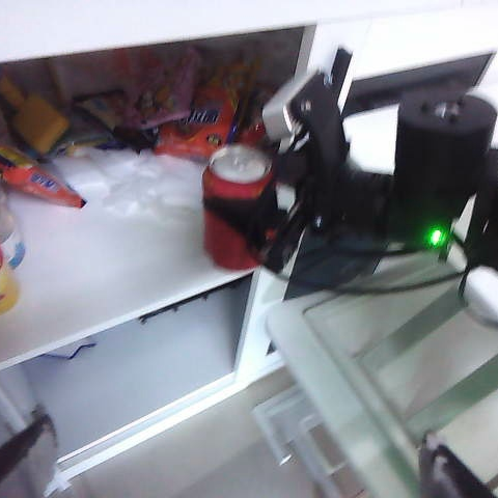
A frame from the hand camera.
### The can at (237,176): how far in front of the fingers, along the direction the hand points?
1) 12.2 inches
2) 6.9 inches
1

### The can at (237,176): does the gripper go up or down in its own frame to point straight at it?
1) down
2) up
1

